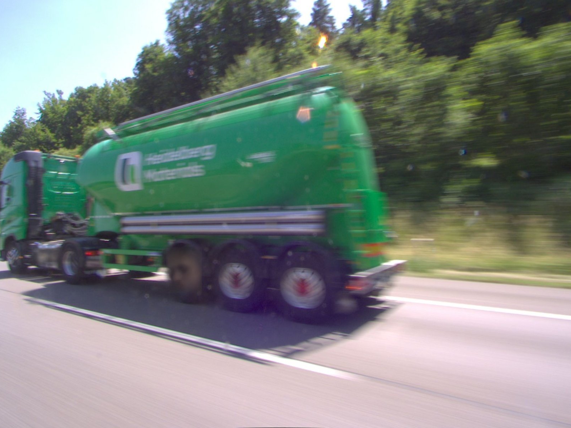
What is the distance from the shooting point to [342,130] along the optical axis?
499 centimetres

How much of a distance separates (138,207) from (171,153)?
169cm

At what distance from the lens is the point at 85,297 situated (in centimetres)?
720

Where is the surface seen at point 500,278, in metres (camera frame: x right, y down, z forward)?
(5.55, 1.60, 9.14)

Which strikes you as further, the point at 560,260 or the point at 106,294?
the point at 560,260

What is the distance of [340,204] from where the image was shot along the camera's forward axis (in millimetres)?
5673

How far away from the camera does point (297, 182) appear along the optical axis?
5497 millimetres

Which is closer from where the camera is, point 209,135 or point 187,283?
point 209,135

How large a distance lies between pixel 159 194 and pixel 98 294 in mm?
2509

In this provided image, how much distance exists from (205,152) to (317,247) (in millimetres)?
2664

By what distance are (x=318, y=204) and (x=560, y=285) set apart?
22.4ft

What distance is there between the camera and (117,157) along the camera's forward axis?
8.05 m

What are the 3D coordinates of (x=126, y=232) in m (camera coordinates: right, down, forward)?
(-4.16, 0.47, 9.06)

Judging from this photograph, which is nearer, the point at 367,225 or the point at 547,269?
the point at 367,225

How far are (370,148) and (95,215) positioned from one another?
9.72m

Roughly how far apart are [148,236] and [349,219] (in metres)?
5.17

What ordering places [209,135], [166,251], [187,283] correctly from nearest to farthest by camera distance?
[209,135] → [166,251] → [187,283]

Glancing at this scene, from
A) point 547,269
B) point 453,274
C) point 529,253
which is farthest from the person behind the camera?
point 529,253

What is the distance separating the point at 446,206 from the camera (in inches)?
573

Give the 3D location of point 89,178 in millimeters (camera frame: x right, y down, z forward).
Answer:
(-6368, -1103, 11267)

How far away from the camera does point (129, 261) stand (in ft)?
25.8

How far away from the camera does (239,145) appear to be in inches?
236

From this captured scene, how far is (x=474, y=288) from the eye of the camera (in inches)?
324
